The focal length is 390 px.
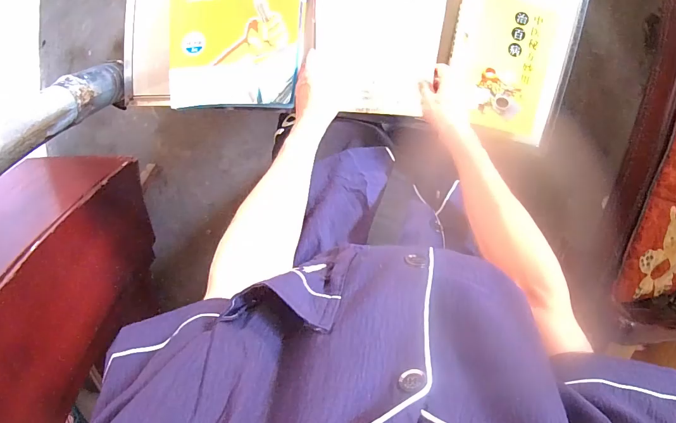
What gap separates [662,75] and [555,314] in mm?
1254

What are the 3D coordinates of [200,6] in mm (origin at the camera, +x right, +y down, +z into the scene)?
(-216, -323, 516)

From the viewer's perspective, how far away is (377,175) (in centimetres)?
50.2

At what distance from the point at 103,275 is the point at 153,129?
1.924ft

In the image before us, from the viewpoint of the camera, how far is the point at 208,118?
52.86 inches

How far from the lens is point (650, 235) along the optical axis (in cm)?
97.4

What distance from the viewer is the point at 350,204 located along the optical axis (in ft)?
1.508

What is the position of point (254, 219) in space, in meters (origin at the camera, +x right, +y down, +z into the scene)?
(-0.088, 0.007, 0.404)

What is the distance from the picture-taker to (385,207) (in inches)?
17.17

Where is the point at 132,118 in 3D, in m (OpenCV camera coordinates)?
(-0.809, -0.390, 1.351)

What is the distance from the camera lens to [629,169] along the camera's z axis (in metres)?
1.053

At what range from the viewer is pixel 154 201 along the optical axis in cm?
142.8

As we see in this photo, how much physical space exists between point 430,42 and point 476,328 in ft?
1.540

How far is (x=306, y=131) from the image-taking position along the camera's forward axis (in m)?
0.488

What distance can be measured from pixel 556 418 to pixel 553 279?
0.620 feet

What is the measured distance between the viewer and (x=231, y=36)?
54.4cm
